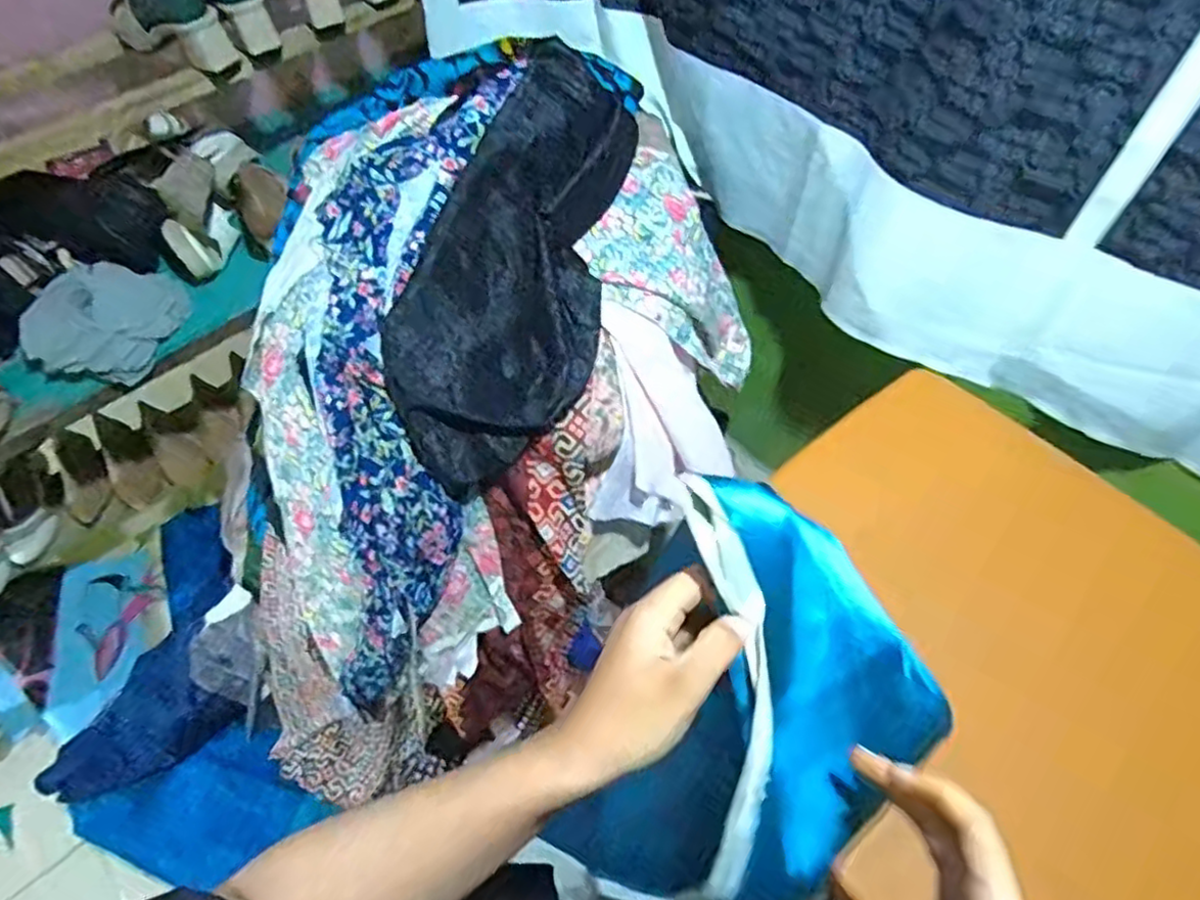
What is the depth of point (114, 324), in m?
0.91
